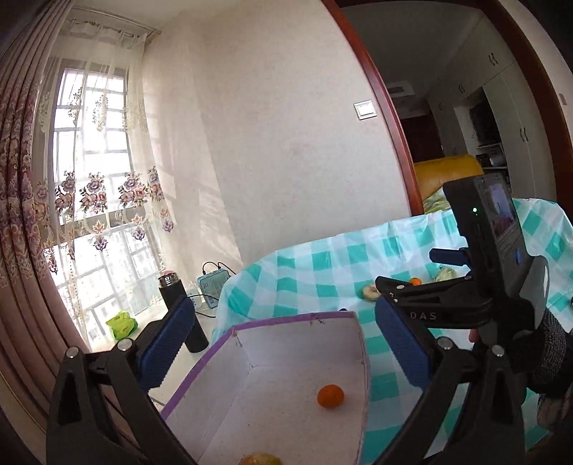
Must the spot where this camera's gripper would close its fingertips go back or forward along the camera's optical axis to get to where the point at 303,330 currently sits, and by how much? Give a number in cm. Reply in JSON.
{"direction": "forward", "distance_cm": 25.6}

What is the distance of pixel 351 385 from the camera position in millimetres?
303

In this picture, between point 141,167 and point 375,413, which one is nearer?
point 375,413

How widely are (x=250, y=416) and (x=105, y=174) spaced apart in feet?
3.663

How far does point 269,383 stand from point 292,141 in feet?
3.316

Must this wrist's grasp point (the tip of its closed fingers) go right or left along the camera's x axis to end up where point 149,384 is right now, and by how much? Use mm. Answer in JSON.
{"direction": "left", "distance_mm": 51}

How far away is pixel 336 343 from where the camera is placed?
369 millimetres

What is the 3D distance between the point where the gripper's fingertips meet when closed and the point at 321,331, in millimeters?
291

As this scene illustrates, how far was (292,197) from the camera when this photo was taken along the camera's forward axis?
110.1cm

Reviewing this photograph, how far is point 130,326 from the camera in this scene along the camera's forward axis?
2.219 ft

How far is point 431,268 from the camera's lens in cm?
54.5

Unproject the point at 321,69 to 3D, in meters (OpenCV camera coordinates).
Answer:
(0.182, -0.845, 0.878)

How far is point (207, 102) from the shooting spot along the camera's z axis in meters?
0.952

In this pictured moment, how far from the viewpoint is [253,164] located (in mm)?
1123

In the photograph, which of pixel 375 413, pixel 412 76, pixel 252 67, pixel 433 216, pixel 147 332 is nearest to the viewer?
pixel 147 332

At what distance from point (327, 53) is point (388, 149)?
0.608 metres

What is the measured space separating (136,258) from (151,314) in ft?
1.462

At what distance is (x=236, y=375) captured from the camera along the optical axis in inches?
14.54

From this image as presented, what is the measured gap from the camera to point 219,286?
31.93 inches

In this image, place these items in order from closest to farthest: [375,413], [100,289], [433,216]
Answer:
1. [375,413]
2. [433,216]
3. [100,289]

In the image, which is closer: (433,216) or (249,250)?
(433,216)

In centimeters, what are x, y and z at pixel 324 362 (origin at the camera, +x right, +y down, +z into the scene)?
(7.7, 25.0, 38.0)

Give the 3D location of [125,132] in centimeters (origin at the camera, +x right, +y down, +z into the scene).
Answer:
(-109.7, -70.8, 109.2)

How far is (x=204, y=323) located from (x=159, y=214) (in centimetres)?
66.5

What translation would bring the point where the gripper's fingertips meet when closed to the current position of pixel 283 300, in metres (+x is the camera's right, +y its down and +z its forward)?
(-0.005, 0.124, 0.395)

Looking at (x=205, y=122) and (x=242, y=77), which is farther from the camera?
(x=242, y=77)

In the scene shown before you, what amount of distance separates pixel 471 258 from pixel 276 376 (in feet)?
1.332
